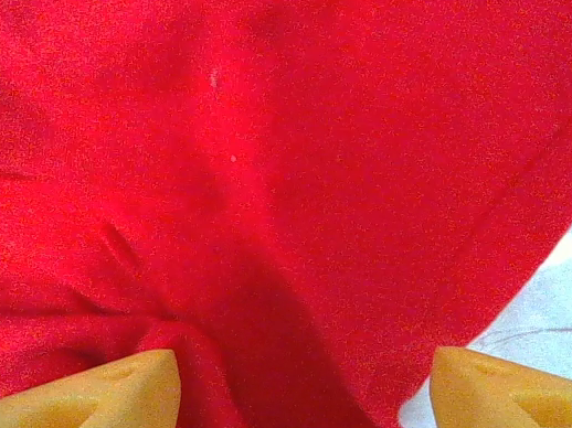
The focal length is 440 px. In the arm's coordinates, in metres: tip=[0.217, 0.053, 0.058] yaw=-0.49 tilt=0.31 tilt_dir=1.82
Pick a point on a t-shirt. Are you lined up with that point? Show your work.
T-shirt: at (313, 196)
Going straight down, the gripper lands at: (329, 294)
Error right in the picture ≈ -0.005 m
Error up in the picture ≈ 0.029 m
Picture right, in the arm's axes = (cos(yaw), sin(yaw)) = (cos(-0.49), sin(-0.49)) = (0.882, -0.471)
Picture up, in the arm's axes = (-sin(yaw), cos(yaw)) = (0.471, 0.882)
Move = error right · picture right + error up · picture up = -0.005 · (0.882, -0.471) + 0.029 · (0.471, 0.882) = (0.009, 0.028) m
New position = tip + move = (0.217, 0.053) + (0.009, 0.028) = (0.226, 0.081) m
Length of the move = √(0.009² + 0.028²) = 0.029 m
Lined up (within 0.02 m)? 0.029 ≥ 0.02, so no
